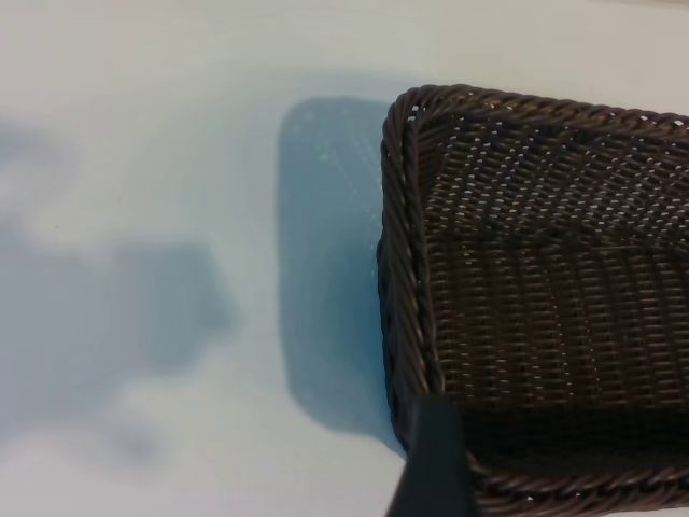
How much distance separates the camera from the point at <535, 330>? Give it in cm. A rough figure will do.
About 24 cm from the camera.
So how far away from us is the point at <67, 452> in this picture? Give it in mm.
The point at <67, 452> sits about 195 mm away.
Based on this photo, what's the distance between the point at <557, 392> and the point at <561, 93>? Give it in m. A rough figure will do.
approx 0.17 m
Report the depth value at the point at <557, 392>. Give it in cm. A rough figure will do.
It's about 23 cm away.
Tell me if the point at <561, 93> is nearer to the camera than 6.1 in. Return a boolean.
false
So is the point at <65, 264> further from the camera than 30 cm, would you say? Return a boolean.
false
